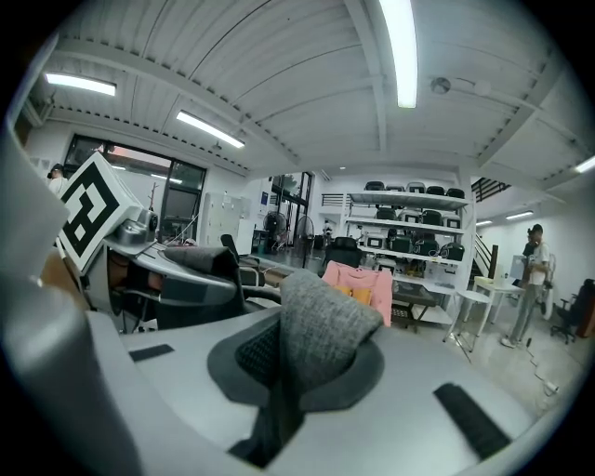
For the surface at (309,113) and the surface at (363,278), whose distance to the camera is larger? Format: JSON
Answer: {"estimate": "surface at (309,113)"}
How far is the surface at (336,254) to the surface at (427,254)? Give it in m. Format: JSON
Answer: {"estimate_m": 1.34}
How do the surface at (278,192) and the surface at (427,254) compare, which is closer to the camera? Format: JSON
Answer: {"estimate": "surface at (427,254)"}
